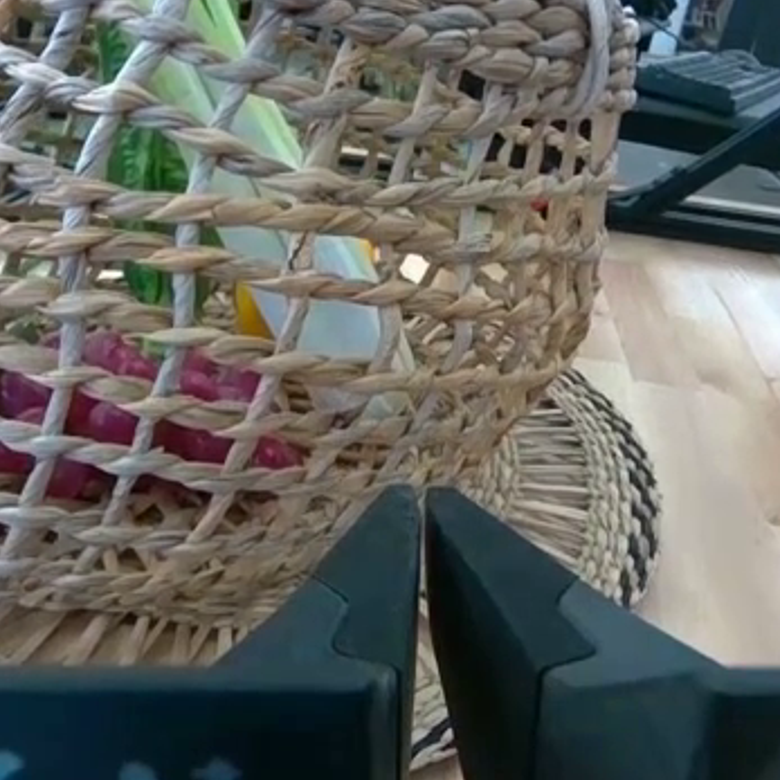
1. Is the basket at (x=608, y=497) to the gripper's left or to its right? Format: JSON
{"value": "right"}
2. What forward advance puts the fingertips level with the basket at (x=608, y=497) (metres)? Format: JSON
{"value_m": 0.160}
